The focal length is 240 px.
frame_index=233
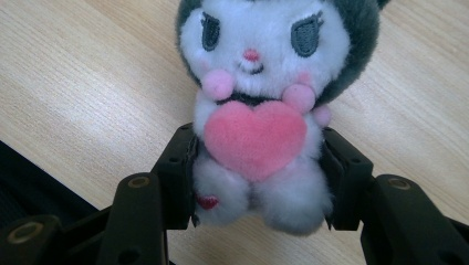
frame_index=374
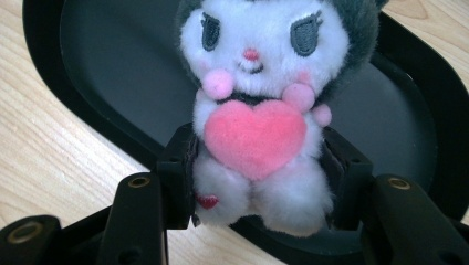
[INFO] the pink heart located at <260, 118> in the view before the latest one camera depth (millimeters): 62
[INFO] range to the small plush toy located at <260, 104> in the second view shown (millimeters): 65
